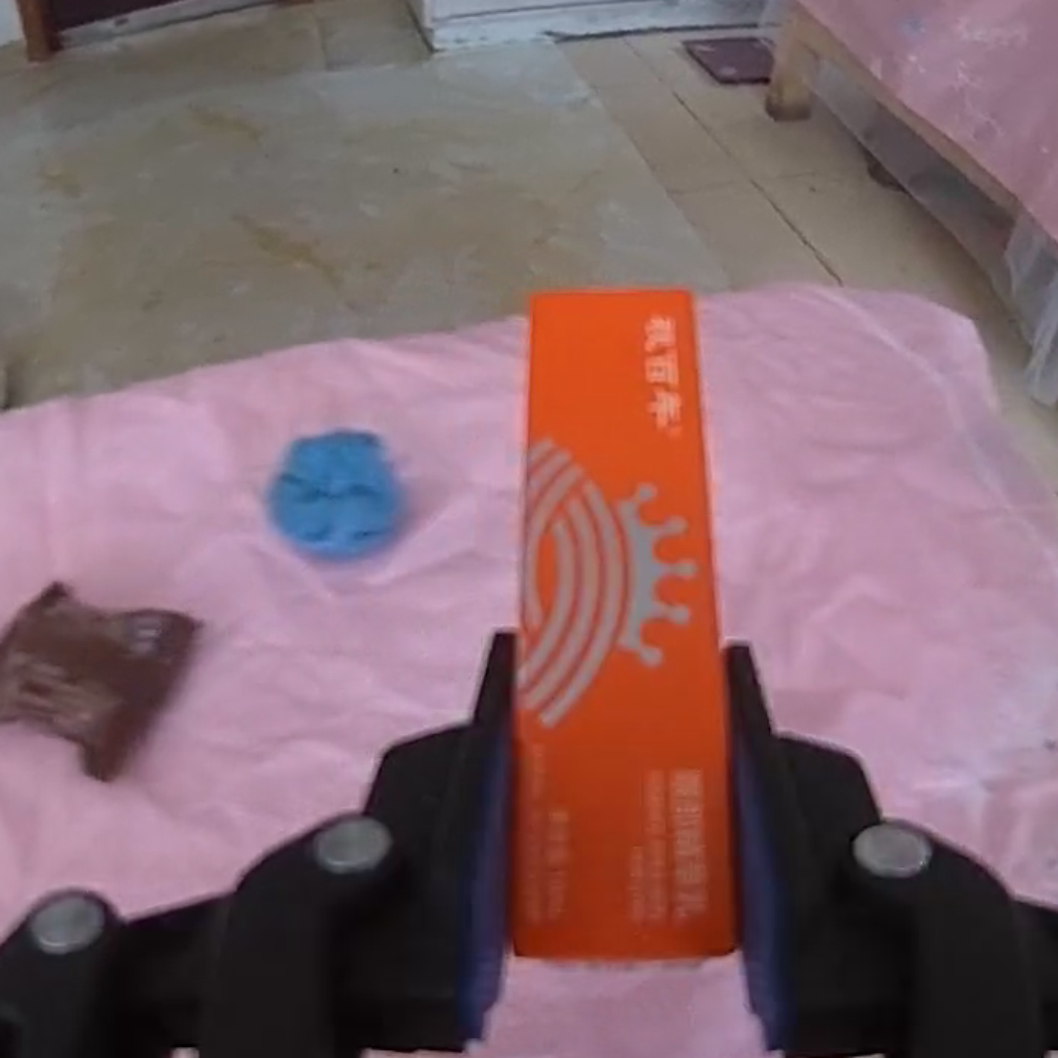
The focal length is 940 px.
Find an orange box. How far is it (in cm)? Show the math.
Location: (623, 711)
Edge pixels: (521, 625), (717, 625)
Size in pixels = 717 - 521 = 196 px
Actual size ≈ 2.2 cm
Depth = focal length * actual size / size in pixels = 940 * 2.2 / 196 = 10.6 cm
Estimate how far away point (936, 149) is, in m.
1.532
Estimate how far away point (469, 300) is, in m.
1.529
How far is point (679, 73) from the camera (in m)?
2.163
